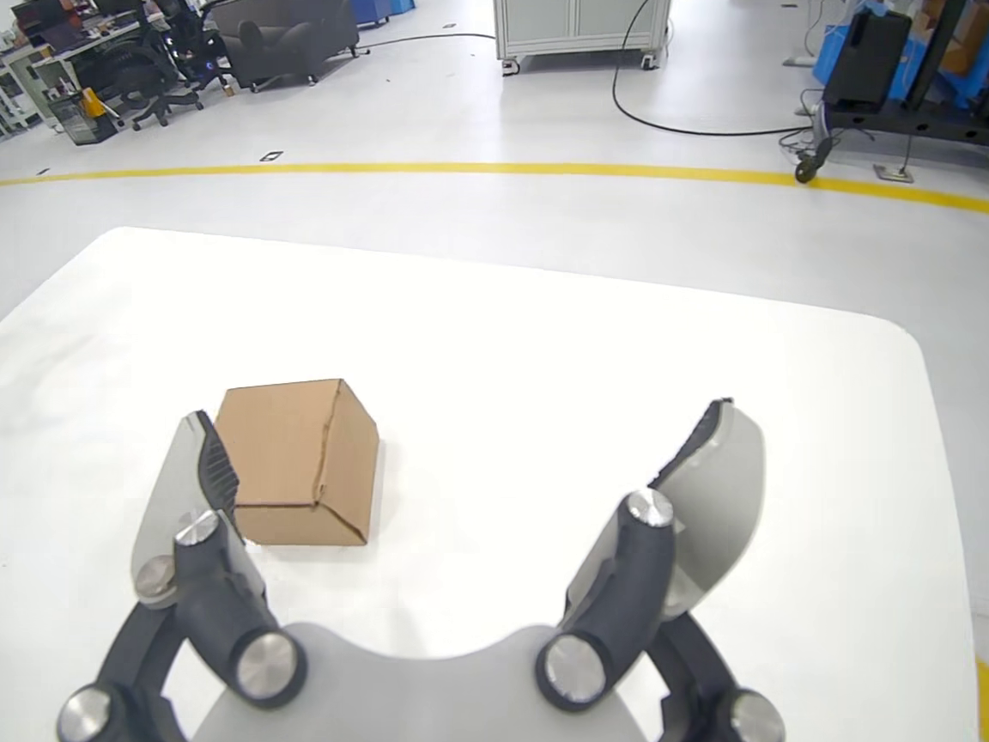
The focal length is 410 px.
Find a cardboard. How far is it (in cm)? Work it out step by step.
Position in the image: (302, 444)
Endpoints: (297, 383), (297, 544)
Size in the image = 544 - 383 = 161 px
Physical size ~ 10.6 cm
Depth = focal length * physical size / size in the image = 410 * 10.6 / 161 = 27.0 cm
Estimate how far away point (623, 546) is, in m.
0.08
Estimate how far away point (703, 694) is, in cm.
7.0
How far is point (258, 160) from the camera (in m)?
2.35
